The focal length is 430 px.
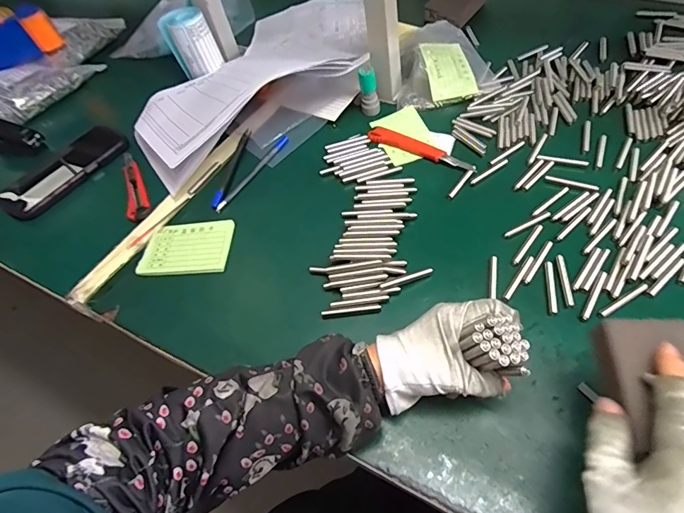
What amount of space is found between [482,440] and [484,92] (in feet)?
1.51

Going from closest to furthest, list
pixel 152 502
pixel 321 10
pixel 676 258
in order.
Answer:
pixel 152 502, pixel 676 258, pixel 321 10

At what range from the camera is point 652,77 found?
21.67 inches

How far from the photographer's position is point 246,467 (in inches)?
12.78

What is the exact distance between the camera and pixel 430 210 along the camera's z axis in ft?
1.59

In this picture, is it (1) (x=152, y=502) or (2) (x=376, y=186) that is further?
(2) (x=376, y=186)

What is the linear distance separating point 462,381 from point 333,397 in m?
0.10

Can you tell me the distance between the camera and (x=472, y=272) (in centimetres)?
43.0

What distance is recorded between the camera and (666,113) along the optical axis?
1.675ft

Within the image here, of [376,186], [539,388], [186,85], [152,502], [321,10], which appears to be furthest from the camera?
[321,10]

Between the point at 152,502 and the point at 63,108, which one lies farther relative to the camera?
the point at 63,108

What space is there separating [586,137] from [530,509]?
1.416ft

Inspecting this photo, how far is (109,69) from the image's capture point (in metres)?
0.80

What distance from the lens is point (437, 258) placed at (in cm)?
44.5

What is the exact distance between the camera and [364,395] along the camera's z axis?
12.46 inches

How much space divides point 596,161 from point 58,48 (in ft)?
2.87

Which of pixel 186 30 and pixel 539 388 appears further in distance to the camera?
pixel 186 30

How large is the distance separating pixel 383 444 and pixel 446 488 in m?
0.06

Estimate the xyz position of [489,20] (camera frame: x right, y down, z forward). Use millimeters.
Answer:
(313, -500, 877)

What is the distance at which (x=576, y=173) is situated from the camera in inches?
18.96

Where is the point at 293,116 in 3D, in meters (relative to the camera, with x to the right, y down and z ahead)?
(-0.066, -0.198, 0.616)

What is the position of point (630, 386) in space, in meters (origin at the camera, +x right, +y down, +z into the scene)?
(0.180, 0.081, 0.249)

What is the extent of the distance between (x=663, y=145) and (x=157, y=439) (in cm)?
60.4
